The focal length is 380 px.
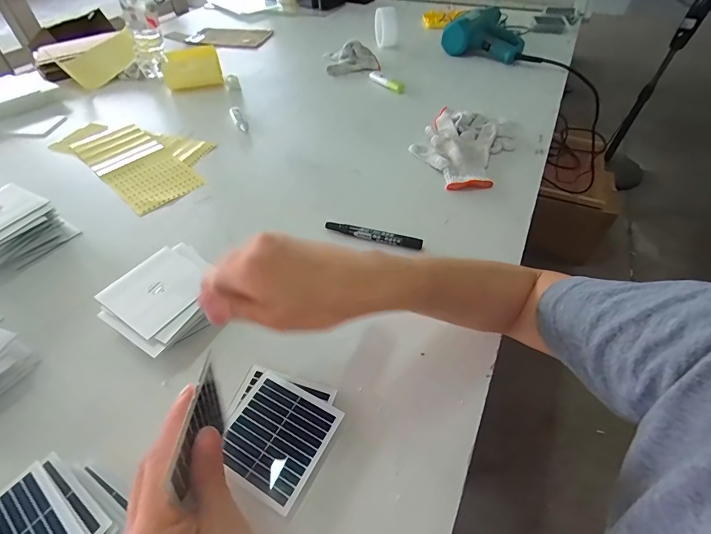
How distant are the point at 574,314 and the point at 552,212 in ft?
3.880

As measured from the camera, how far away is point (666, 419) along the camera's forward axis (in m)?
0.211

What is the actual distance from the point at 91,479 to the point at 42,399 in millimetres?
122

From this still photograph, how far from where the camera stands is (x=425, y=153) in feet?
2.082

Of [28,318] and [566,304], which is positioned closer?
[566,304]

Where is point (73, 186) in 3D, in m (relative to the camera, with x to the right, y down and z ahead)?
(-0.446, -0.127, 0.595)

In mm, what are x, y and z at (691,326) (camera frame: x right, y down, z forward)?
(186, 33, 208)

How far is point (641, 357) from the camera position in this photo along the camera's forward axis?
0.231 meters

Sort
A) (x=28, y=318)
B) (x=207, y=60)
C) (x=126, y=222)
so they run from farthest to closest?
(x=207, y=60) → (x=126, y=222) → (x=28, y=318)

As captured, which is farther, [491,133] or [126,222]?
[491,133]

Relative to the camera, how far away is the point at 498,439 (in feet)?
3.496

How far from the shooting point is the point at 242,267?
0.239 m

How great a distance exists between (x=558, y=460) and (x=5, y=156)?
4.676 feet

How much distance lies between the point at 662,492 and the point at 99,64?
1.189m

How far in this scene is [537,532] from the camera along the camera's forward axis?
99.5 centimetres

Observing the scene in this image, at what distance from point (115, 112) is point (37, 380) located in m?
0.765

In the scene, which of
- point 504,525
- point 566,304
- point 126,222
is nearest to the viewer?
point 566,304

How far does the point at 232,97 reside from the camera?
34.68 inches

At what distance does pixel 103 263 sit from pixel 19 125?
517mm

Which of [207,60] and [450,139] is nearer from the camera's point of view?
[450,139]

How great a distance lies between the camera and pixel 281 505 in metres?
0.292

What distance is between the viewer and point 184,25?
55.15 inches

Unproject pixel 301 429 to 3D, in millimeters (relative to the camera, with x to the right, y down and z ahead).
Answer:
(-48, 143, 329)
